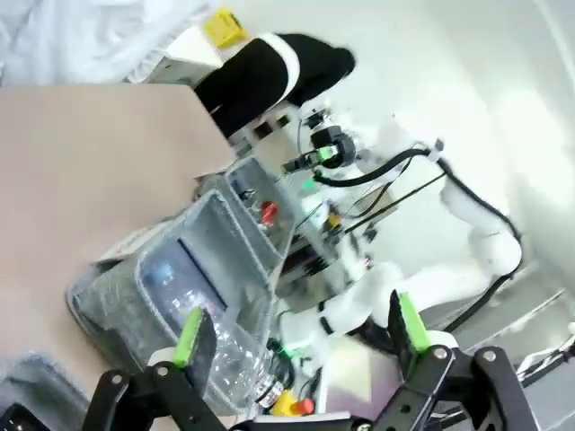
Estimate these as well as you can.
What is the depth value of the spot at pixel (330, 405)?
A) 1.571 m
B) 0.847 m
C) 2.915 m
B
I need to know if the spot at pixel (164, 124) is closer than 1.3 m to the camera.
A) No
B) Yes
B
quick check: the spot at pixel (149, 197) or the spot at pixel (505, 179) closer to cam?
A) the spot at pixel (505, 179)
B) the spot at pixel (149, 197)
B
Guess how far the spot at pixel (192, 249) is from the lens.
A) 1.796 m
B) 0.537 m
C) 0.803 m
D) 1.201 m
B
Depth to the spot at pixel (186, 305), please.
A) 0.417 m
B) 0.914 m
A
